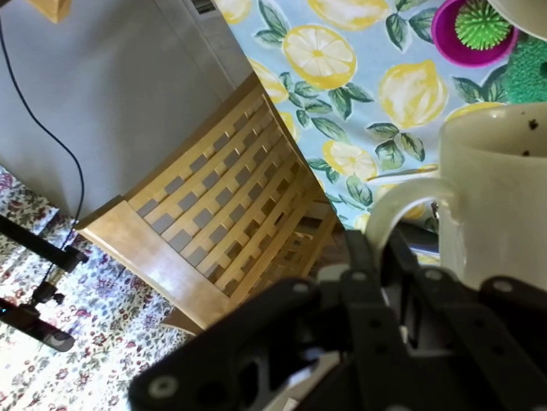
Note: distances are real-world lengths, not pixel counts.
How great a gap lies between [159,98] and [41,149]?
18.13 inches

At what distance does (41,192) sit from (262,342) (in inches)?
52.24

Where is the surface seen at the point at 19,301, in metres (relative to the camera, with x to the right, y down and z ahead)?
(-0.666, 0.251, 1.145)

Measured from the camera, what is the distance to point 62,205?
1.302 meters

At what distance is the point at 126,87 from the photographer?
1441mm

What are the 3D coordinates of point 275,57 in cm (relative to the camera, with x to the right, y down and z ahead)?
(0.3, -16.2, 46.1)

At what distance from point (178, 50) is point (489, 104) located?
141.8 cm

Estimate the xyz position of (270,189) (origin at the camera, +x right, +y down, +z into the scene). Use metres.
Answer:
(-0.005, -0.040, 1.056)

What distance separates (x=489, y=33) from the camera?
0.955ft

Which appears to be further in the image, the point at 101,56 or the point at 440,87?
the point at 101,56

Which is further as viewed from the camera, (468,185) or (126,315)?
(126,315)

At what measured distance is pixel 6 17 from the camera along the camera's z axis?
1132 millimetres

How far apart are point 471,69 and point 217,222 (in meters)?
0.686

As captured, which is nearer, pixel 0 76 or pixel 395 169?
pixel 395 169

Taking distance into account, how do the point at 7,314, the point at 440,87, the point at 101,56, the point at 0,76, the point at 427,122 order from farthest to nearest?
the point at 101,56 → the point at 0,76 → the point at 7,314 → the point at 427,122 → the point at 440,87

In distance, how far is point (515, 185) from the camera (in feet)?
0.430

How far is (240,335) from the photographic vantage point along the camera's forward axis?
99mm

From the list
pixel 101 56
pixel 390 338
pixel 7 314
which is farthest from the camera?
pixel 101 56

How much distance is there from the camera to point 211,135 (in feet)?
2.906

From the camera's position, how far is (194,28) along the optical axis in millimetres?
1599

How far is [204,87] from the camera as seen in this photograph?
67.42 inches

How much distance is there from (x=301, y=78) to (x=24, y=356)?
3.726 feet

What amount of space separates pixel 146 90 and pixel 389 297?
150.9 centimetres
